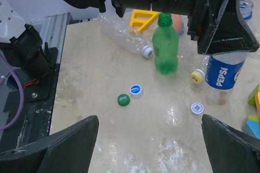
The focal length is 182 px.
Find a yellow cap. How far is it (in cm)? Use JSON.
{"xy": [197, 76], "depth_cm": 41.6}
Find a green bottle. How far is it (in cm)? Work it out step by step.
Location: (165, 46)
Edge pixels: (152, 43), (178, 43)
Span in the image = 178 - 152 = 26 px
Real span ≈ 5.8 cm
Distance from the camera = focal length × real span / span in the image = 182 × 5.8 / 26 = 40.6 cm
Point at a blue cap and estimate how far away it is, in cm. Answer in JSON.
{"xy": [135, 90], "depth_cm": 44.6}
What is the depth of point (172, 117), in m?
0.414
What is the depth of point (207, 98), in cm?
42.7
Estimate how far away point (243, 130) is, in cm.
38.1
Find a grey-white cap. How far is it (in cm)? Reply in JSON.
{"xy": [147, 52], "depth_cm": 49.9}
